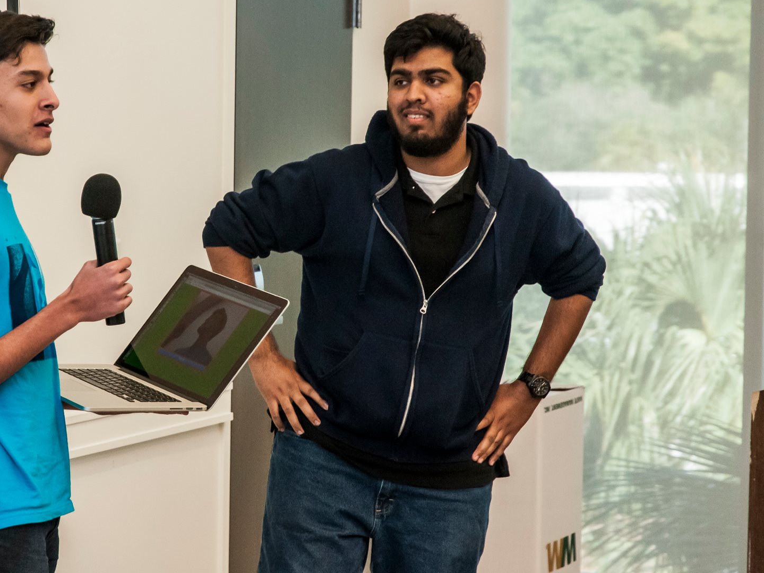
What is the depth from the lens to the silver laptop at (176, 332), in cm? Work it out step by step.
Opposite edges: (95, 413), (258, 289)
Physical span across the view ≈ 35.3 cm
Span in pixels = √((258 - 95)² + (413 - 289)²) = 205 px
Focal length ≈ 2880 px
Depth = focal length · physical span / span in pixels = 2880 · 35.3 / 205 = 495.9 cm
